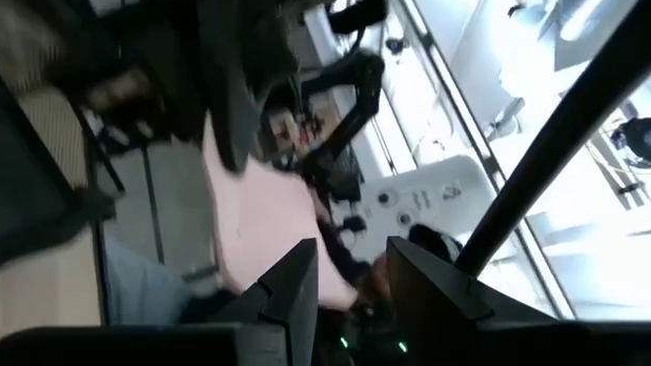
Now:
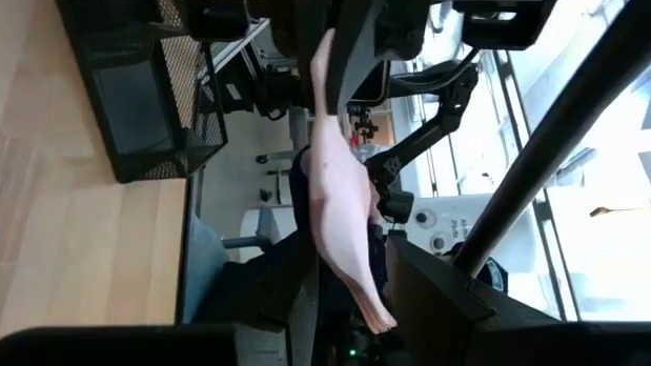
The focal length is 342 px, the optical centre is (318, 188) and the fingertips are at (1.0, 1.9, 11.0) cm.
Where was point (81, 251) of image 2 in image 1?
out of view
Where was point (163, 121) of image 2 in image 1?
[47, 188]
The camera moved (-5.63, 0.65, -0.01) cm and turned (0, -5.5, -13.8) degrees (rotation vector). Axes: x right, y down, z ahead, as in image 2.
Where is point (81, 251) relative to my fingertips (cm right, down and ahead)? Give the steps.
Match in image 1: out of view, so can't triangulate
Estimated depth ≈ 20.8 cm
Right of the camera ≈ -14.6 cm
Down from the camera ≈ 3.9 cm
Offset = (right, down, depth) - fingertips = (-14.6, 3.9, 20.8) - (1.0, 1.9, 11.0) = (-15.6, 2.0, 9.8) cm
Between the fingers? no
